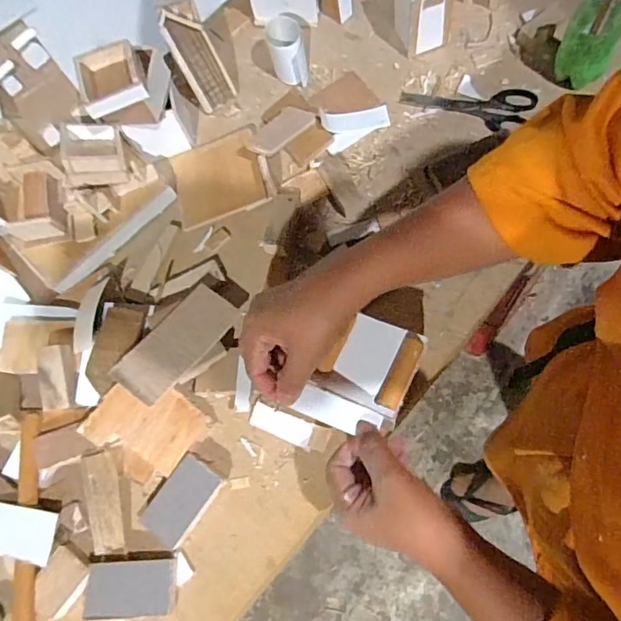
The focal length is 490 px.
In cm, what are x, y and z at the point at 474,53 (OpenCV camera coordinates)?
(19.9, -30.7, 59.3)

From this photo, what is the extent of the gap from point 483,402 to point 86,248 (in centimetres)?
98.2

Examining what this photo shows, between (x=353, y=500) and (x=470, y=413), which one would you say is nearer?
(x=353, y=500)

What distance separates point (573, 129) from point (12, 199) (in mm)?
583

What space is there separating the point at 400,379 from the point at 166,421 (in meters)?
0.225

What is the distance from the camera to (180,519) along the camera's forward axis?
17.81 inches

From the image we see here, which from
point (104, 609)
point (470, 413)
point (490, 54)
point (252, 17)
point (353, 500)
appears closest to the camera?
point (353, 500)

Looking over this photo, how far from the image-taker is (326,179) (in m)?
0.544

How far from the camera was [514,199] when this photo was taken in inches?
12.99

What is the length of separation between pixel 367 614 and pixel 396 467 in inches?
36.74

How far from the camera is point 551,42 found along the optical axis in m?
0.568

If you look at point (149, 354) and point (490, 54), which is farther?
point (490, 54)

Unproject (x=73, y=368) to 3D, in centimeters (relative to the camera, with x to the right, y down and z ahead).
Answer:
(-23.4, 5.9, 50.5)

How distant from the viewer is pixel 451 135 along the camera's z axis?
1.828 ft

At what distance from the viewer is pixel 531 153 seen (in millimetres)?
334

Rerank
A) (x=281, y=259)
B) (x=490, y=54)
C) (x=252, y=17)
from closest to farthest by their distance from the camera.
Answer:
1. (x=281, y=259)
2. (x=490, y=54)
3. (x=252, y=17)

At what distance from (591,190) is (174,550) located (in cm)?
44.6

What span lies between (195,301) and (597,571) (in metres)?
0.401

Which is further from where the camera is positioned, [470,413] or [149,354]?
[470,413]

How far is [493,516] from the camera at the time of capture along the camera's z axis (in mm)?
1073

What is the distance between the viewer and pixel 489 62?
0.585 metres

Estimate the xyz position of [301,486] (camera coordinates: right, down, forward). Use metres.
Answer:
(-0.007, 0.165, 0.450)

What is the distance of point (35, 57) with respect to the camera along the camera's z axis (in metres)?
0.522
